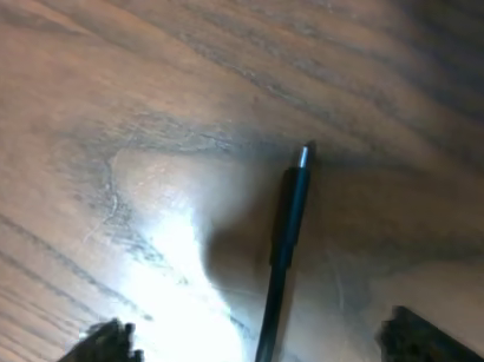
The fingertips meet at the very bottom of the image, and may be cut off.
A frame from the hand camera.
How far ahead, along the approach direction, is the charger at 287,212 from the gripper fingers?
0.039m in the pointing direction.
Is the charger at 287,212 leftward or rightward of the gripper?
Should be right.
